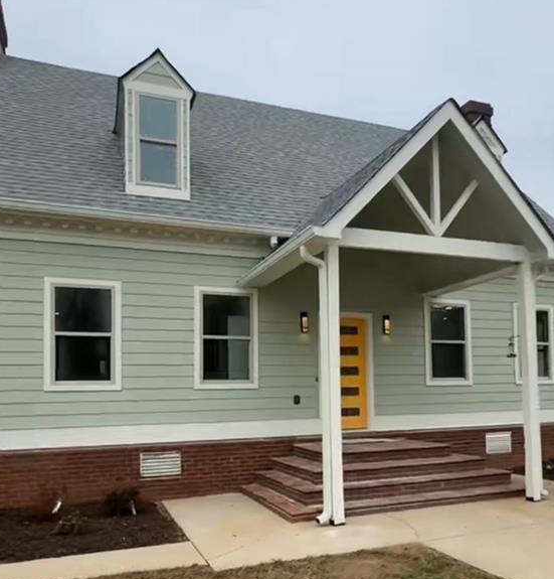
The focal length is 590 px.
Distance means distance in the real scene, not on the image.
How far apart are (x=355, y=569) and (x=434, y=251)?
3.98 metres

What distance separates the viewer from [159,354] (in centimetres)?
883

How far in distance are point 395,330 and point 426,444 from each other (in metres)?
2.25

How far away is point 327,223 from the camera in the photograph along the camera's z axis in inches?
267

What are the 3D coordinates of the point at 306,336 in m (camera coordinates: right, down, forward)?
(0.49, 0.78, 9.78)

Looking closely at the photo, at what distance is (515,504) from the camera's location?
24.3ft

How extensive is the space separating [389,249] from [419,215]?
0.61m

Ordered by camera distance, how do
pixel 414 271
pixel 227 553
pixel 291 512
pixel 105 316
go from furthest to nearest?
pixel 414 271 > pixel 105 316 > pixel 291 512 > pixel 227 553

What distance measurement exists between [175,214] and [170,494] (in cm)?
410

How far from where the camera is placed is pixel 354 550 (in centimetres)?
568

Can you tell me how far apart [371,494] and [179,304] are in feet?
12.9

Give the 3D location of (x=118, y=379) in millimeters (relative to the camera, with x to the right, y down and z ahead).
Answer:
(-2273, 1286, 8581)

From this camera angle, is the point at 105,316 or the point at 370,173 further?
the point at 105,316

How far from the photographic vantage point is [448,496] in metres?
7.56

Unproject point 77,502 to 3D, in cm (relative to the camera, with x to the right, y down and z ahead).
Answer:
(-268, 288, 807)

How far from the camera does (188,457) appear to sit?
871 cm

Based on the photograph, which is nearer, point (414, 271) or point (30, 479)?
point (30, 479)

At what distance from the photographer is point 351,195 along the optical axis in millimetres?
6904

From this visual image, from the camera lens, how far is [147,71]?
31.2 ft

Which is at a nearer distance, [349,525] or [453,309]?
[349,525]

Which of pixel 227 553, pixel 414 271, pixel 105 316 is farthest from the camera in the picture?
pixel 414 271

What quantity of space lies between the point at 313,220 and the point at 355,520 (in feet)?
12.3

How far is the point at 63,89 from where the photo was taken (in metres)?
11.6
